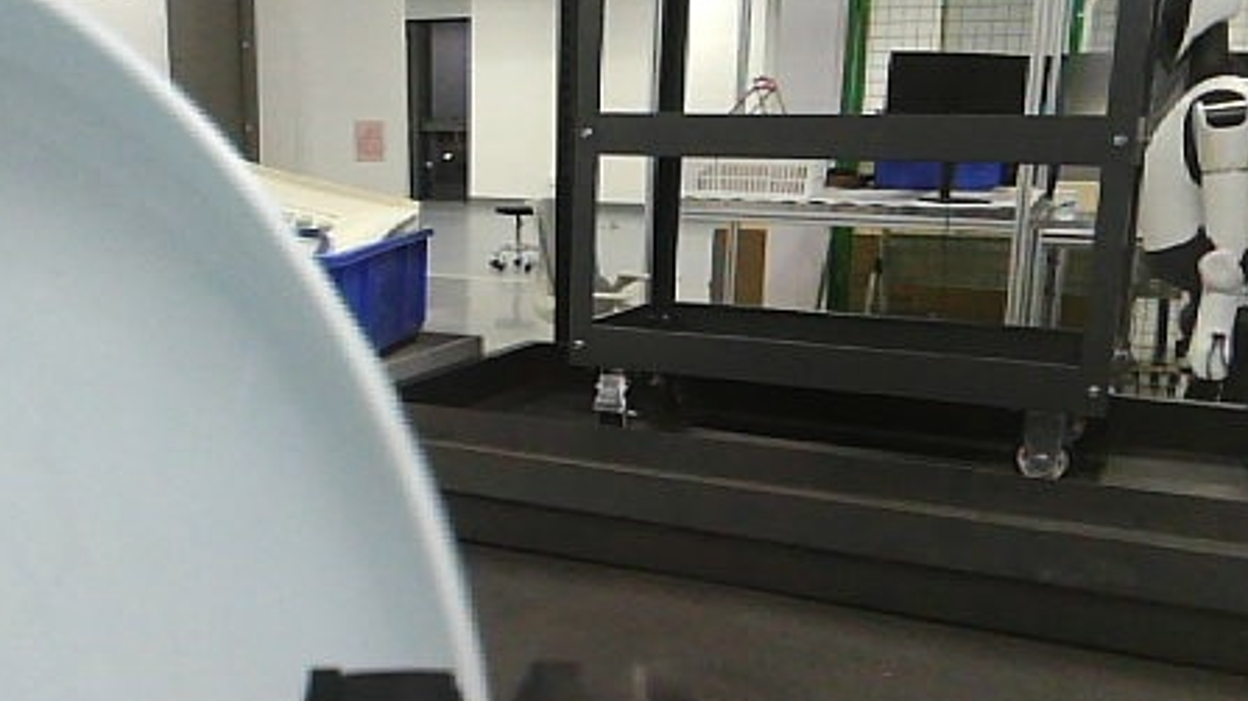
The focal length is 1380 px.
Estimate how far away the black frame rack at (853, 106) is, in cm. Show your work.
Actual span: about 71.5 cm
Opposite edges: (561, 83), (1146, 131)
Apparent span = sqrt((1146 - 561)^2 + (131 - 83)^2) = 587 px
Distance = focal length * actual span / apparent span = 1380 * 71.5 / 587 = 168.1 cm
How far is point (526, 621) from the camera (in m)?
1.011
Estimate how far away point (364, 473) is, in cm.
13.9
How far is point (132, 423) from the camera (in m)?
0.163
